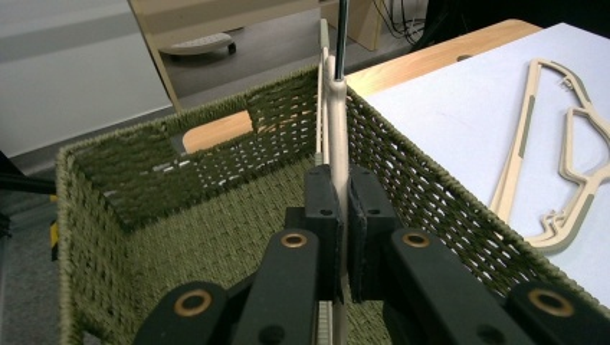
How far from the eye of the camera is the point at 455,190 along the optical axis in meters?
0.219

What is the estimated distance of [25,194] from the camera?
4.083ft

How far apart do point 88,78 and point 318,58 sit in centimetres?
113.3

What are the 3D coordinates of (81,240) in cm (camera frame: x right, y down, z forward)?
(-16.0, 4.9, 22.1)

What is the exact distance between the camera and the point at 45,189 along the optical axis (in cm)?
119.3

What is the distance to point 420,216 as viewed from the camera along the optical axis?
0.271 metres

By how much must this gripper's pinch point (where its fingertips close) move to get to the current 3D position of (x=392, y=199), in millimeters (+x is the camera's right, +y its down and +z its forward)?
(74, 19, 191)

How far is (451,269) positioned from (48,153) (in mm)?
1645

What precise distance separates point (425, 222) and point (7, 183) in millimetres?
1475

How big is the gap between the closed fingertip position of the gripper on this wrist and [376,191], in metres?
0.026

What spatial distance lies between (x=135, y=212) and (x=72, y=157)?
9.1cm

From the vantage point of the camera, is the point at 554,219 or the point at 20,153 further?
the point at 20,153

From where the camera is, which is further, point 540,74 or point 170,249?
point 540,74

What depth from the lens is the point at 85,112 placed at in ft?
4.136

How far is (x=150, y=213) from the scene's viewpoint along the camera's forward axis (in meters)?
0.343

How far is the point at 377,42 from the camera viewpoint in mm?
1810

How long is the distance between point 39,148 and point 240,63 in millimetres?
1028

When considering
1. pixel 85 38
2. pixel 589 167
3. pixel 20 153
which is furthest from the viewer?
pixel 20 153

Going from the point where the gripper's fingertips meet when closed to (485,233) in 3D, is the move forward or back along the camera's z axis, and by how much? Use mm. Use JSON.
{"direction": "forward", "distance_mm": 97}

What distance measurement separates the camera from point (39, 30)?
1.030 meters

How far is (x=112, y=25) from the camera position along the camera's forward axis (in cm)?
111.4

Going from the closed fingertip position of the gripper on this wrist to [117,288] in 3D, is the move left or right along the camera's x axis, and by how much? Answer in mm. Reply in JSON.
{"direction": "left", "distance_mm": 163}

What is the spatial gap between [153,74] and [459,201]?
1.369 meters

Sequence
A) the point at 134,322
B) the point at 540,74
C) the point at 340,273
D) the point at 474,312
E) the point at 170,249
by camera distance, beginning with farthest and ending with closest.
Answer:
the point at 540,74 → the point at 170,249 → the point at 134,322 → the point at 340,273 → the point at 474,312

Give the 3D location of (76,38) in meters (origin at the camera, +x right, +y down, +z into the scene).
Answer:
(-0.804, -0.473, 1.088)

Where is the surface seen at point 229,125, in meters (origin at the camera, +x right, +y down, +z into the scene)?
(-0.116, -0.071, 0.477)

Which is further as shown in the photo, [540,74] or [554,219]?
[540,74]
